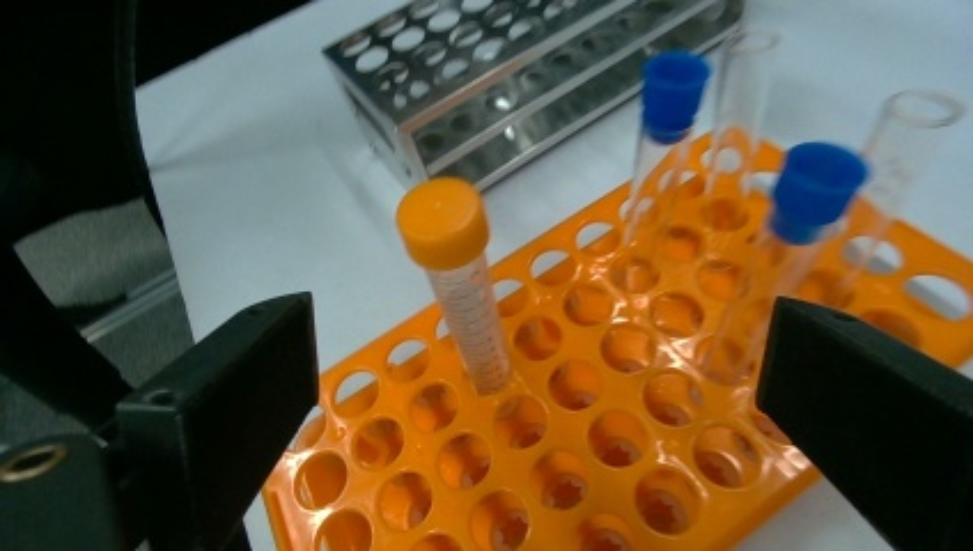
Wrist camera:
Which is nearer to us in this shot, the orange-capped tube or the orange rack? orange-capped tube
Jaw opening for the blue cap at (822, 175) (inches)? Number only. 0.6
